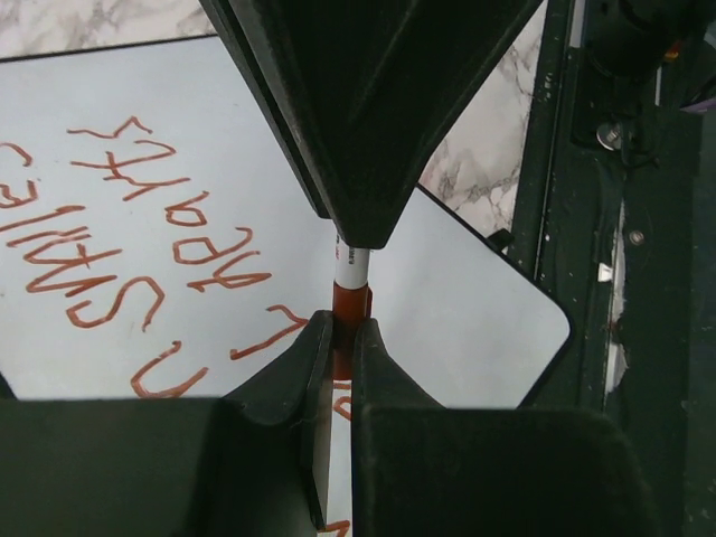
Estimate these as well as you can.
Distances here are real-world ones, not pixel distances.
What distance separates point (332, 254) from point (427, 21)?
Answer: 21 cm
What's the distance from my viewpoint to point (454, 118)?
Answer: 10 cm
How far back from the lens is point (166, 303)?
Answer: 23 cm
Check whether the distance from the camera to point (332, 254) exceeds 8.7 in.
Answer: yep
